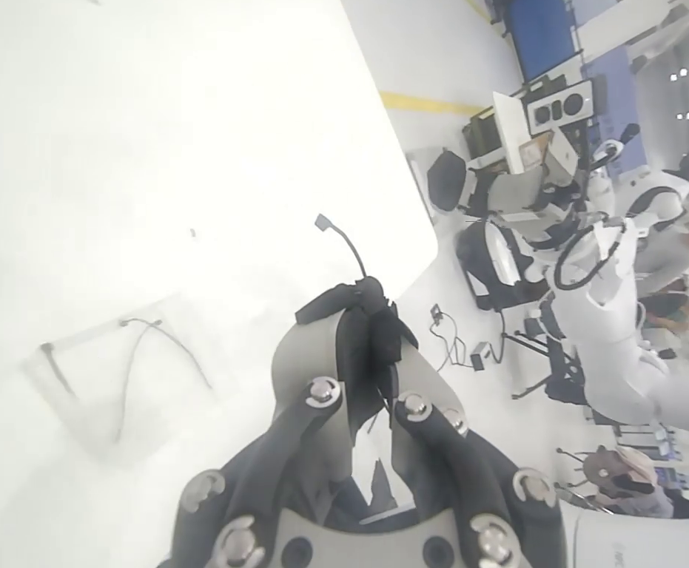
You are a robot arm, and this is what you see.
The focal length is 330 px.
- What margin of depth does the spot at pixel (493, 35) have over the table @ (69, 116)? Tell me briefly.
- 431.5 cm more distance.
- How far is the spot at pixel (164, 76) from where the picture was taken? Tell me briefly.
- Roughly 37.0 cm.
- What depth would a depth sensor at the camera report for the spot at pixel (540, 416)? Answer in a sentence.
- That's 301.2 cm.
